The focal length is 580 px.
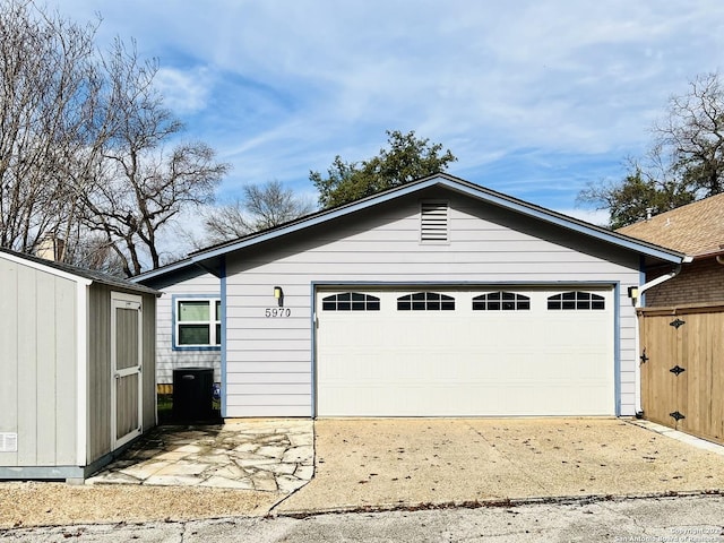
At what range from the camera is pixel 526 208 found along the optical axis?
355 inches

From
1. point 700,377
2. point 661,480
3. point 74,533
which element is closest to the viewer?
point 74,533

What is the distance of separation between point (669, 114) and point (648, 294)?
1924 centimetres

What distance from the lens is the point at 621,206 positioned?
31.3 metres

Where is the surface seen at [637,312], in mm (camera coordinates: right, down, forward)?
(4391, 658, 9289)

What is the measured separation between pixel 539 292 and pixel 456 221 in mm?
1785

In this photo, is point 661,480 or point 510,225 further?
point 510,225

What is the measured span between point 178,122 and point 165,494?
786 inches

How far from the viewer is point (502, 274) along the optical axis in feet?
30.8

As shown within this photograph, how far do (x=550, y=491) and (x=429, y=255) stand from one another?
461 cm

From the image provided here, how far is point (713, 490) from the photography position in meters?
5.38

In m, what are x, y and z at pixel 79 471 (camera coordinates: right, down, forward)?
(-2.81, 1.99, 5.80)

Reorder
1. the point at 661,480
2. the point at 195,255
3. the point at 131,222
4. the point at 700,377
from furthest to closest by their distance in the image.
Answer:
the point at 131,222, the point at 195,255, the point at 700,377, the point at 661,480

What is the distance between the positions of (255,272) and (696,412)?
6559 mm

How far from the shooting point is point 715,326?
7289 millimetres

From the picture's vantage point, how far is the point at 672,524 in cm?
452

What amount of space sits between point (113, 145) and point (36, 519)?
50.2 ft

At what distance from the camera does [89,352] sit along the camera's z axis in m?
5.96

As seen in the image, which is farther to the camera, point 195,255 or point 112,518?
point 195,255

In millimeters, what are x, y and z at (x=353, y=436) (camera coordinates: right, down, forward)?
(-118, 2282, 8078)

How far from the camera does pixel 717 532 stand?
4312mm

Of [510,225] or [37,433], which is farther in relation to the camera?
[510,225]

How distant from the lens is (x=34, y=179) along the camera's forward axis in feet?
36.1
